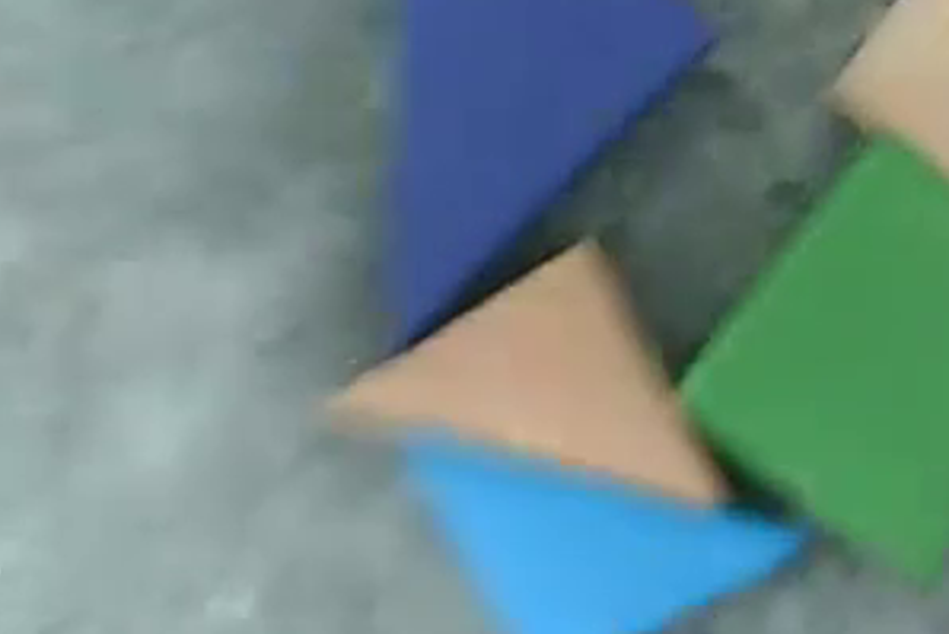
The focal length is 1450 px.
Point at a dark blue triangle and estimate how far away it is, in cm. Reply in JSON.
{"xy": [546, 30], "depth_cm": 14.9}
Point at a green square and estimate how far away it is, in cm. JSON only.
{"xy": [909, 355], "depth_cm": 15.3}
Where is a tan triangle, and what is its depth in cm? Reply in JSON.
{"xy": [546, 374], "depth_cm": 15.8}
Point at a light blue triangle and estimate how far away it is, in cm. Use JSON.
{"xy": [581, 562], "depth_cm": 16.3}
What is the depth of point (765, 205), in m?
0.160
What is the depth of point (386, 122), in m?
0.165
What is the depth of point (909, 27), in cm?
14.8
